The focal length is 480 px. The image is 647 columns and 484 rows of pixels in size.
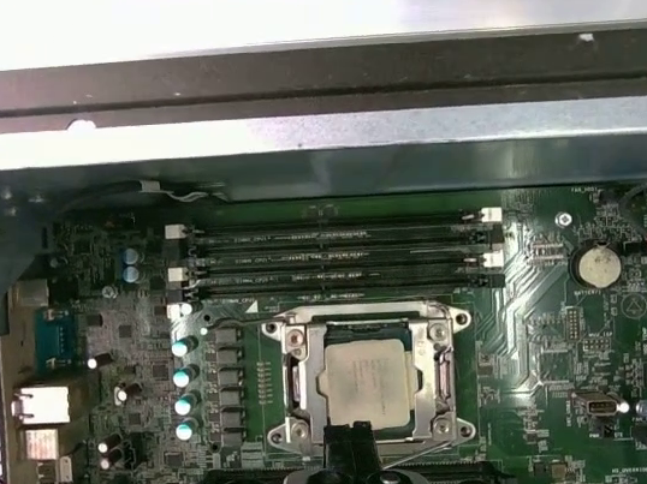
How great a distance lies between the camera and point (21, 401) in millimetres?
210

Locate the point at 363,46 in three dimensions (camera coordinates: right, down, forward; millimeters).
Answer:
(7, -35, 87)

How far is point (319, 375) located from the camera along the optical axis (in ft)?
0.748

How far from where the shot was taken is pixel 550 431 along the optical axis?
0.231 meters

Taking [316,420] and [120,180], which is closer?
[120,180]

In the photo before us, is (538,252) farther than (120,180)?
Yes

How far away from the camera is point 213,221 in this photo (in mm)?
238

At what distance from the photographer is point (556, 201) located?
0.234 metres

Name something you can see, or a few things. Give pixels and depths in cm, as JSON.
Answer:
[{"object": "cover", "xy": [301, 376], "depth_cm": 22.7}, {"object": "round silver battery", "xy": [597, 266], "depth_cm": 22.7}, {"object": "cpu", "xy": [366, 381], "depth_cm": 22.6}]

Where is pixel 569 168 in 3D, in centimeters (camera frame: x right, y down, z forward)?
(9.7, -2.9, 19.0)

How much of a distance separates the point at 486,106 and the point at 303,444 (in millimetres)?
195

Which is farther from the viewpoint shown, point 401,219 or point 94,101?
point 401,219

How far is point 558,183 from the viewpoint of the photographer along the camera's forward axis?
0.228 m

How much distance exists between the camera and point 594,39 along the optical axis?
8.5cm

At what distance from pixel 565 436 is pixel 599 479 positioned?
0.089 feet

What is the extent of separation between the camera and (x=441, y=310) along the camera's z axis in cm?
23.1

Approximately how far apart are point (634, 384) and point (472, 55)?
21.8 cm

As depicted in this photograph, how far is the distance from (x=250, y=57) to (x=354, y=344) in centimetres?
16.4
